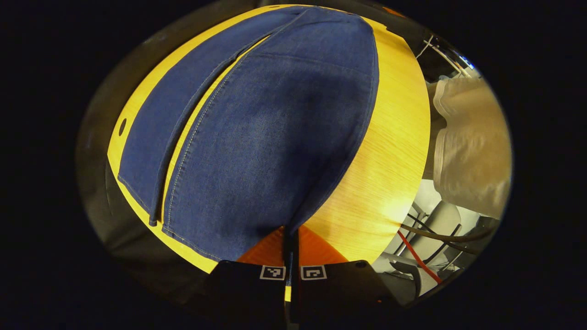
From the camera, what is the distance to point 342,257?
2.98 inches

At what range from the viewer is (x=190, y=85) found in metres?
0.141

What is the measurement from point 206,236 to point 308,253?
0.397ft

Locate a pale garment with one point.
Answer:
(472, 146)

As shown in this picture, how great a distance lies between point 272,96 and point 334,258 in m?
0.172

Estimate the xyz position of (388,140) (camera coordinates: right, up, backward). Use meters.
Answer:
(0.104, 0.035, -0.136)

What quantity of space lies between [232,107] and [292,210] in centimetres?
13.6

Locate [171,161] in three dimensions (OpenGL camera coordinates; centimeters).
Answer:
(-16.0, 1.0, -14.2)

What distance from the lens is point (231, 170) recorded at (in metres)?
0.132

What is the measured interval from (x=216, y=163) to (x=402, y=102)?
0.243 meters

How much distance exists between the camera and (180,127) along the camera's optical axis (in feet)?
0.463

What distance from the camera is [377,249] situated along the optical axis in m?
0.131

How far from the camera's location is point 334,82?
13.7 cm

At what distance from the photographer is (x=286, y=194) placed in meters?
0.130

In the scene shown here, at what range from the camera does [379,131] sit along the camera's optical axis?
136 millimetres

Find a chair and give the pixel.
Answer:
(435,215)
